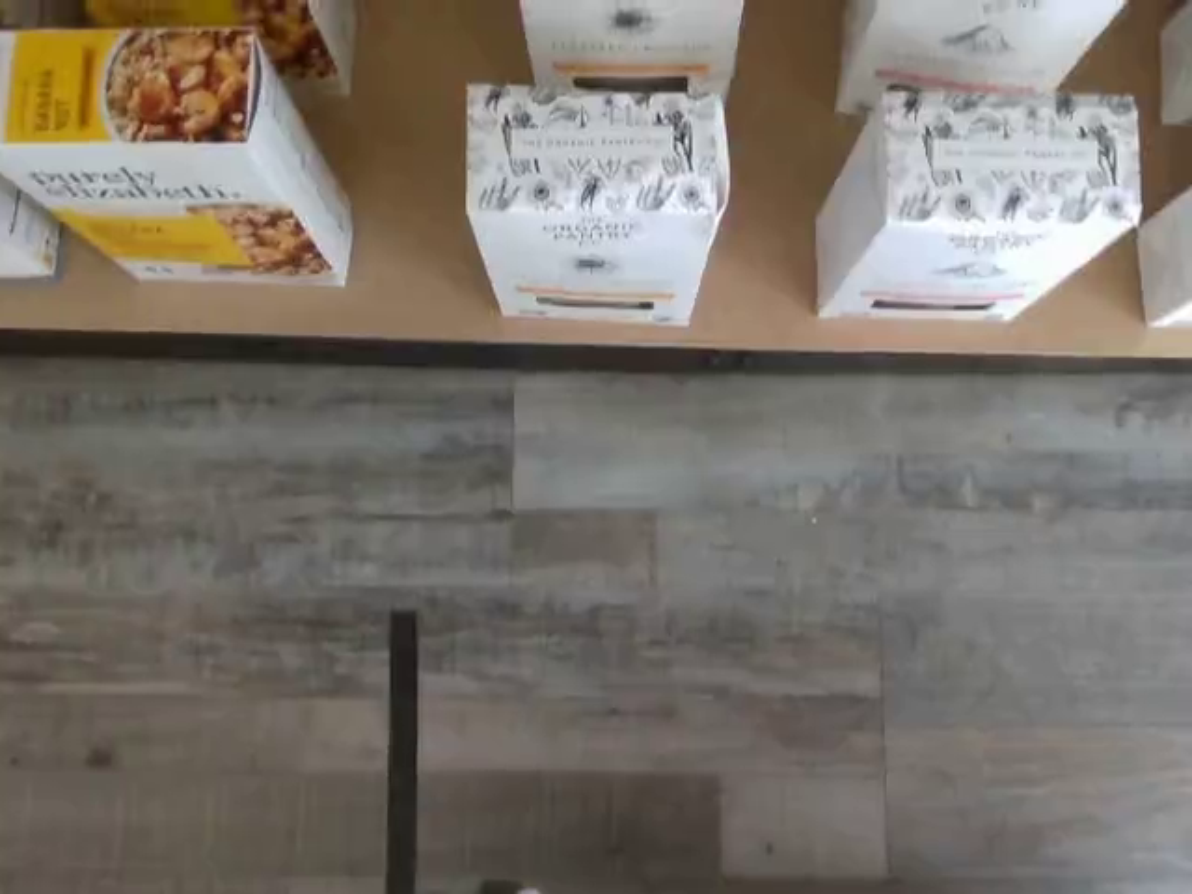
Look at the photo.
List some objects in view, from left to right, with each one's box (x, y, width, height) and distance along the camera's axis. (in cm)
1. yellow and white box: [0, 28, 352, 257], 52.0 cm
2. white cardboard box: [467, 86, 263, 240], 52.9 cm
3. white cardboard box: [522, 0, 221, 95], 64.4 cm
4. white cardboard box: [818, 91, 324, 229], 53.1 cm
5. white cardboard box: [838, 0, 289, 114], 63.0 cm

